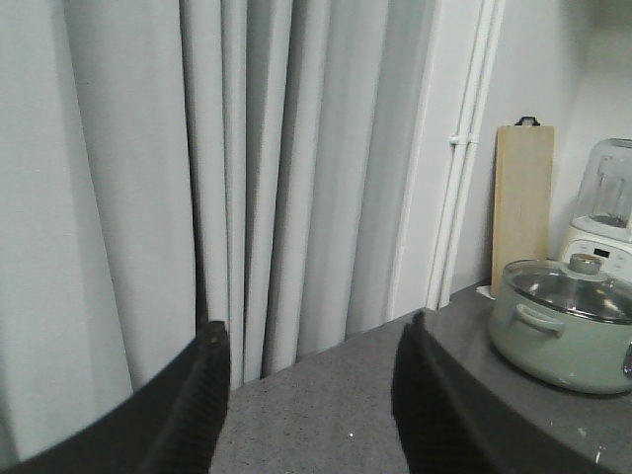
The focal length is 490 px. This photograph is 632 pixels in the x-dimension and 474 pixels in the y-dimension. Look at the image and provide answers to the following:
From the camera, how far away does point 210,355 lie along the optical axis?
0.09m

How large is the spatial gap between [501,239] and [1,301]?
0.94 meters

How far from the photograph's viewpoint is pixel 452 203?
0.99m

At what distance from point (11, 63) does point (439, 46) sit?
655mm

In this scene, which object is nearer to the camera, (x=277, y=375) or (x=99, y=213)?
(x=99, y=213)

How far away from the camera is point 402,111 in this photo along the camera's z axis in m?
0.83

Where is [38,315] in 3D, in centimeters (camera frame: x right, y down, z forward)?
(-26.9, 9.5, 47.5)

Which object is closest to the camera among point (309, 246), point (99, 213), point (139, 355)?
point (99, 213)

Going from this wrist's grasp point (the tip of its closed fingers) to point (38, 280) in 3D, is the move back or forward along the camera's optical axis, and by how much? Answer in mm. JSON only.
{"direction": "forward", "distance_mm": 349}

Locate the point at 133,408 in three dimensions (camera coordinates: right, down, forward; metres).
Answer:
(-0.028, 0.029, 0.075)

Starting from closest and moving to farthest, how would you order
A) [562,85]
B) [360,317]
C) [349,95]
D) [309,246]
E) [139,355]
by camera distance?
[139,355] < [349,95] < [309,246] < [360,317] < [562,85]

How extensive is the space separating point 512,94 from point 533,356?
0.57 m

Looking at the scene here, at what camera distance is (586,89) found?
129.6cm

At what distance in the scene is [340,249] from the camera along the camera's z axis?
804mm

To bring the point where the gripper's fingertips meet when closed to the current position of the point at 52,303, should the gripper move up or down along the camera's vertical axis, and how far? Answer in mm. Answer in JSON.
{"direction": "down", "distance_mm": 51}

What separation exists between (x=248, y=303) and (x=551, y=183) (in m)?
0.91

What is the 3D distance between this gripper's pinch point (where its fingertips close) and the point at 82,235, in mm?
417

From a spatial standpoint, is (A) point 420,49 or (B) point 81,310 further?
(A) point 420,49

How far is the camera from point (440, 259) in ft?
3.31

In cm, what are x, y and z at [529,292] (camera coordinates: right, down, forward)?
(34.4, 12.2, 79.1)

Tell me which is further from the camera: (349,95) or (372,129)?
(372,129)

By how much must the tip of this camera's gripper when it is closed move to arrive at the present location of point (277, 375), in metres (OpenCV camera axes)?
(-0.057, 0.204, 0.614)

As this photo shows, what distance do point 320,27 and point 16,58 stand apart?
0.36 m

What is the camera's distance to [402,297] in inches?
37.90

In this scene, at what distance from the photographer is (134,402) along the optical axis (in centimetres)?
7.6

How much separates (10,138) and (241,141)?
0.811 ft

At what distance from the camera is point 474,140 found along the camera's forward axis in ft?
3.18
